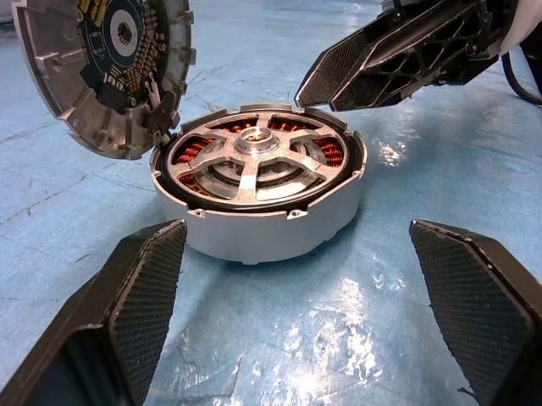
Need the closer of the housing wall near (262, 228) and pixel (360, 222) to the camera.
a) the housing wall near (262, 228)
b) pixel (360, 222)
Answer:
a) the housing wall near (262, 228)
Need the closer of pixel (238, 212) and pixel (319, 143) to the camera.
a) pixel (319, 143)
b) pixel (238, 212)
Answer:
b) pixel (238, 212)
Need the closer of pixel (252, 217) and pixel (70, 238) to the camera.
a) pixel (70, 238)
b) pixel (252, 217)
Answer:
b) pixel (252, 217)
Need the closer of pixel (251, 117) and pixel (415, 59) to the camera.
a) pixel (415, 59)
b) pixel (251, 117)
Answer:
a) pixel (415, 59)
If I drew a straight line from pixel (70, 238) to the housing wall near (262, 228), how long would it be?
a) 2.2 inches
b) 3.9 inches
c) 12.4 inches
d) 7.0 inches
Answer:
b) 3.9 inches
